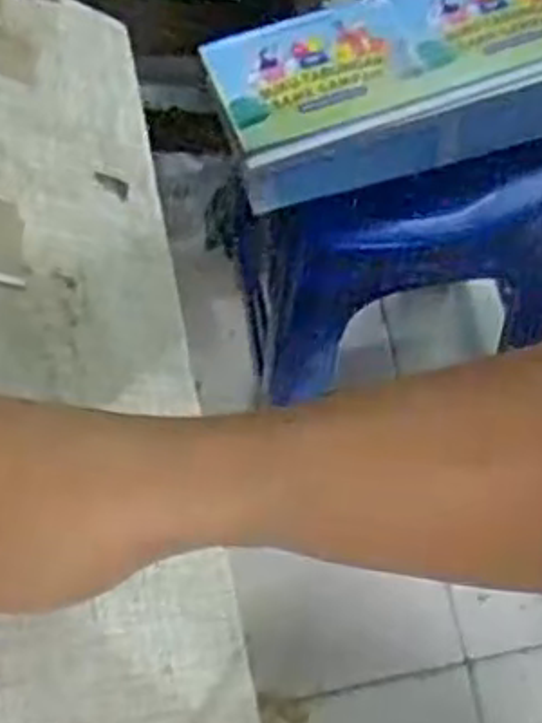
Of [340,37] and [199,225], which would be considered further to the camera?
[199,225]

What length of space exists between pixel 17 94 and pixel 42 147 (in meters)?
0.03

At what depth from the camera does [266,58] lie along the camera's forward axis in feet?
2.51

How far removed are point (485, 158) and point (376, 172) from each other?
0.09m

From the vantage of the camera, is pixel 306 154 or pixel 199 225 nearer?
pixel 306 154

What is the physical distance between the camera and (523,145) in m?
0.82

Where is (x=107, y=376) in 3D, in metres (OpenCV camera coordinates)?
(-0.076, 0.007, 0.486)

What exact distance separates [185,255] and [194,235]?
0.03 m

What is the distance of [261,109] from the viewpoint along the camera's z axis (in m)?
0.74

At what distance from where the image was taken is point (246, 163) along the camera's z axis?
744 millimetres

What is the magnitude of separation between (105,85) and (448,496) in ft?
1.07

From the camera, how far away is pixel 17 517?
0.33m

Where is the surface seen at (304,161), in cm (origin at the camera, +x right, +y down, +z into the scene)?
(2.5, -15.1, 76.4)

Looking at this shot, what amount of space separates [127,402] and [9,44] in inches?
7.70

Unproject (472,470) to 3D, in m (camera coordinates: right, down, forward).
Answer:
(0.068, 0.037, 0.348)

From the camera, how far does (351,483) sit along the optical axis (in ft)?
1.12

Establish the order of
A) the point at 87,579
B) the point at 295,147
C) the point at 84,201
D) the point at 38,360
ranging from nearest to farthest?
the point at 87,579 → the point at 38,360 → the point at 84,201 → the point at 295,147

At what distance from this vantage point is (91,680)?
0.42 metres

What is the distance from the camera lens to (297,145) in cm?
74.4

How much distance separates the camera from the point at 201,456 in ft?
1.12

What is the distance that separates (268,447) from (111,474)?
5.1 cm

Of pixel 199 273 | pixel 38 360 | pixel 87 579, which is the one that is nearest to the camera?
pixel 87 579
